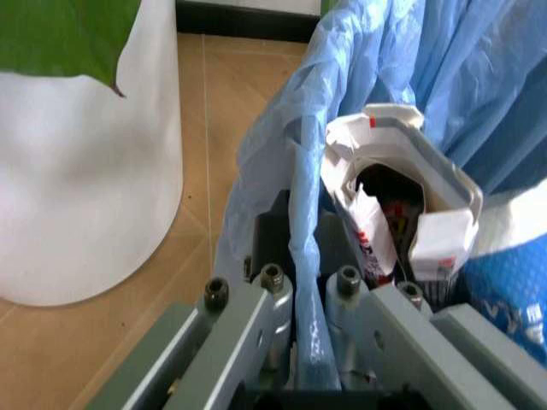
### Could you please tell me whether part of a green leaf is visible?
Yes, part of a green leaf is visible.

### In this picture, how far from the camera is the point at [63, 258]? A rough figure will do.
13 inches

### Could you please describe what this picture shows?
A gripper is positioned over a blue plastic bag holding a torn white carton and other packaging, with a large white rounded object and a green leaf to the left above a tan tiled floor.

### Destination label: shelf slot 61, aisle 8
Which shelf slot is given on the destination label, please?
Shelf slot 61

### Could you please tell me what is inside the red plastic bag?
The bag is blue, not red; it holds a torn white carton and other packaging.

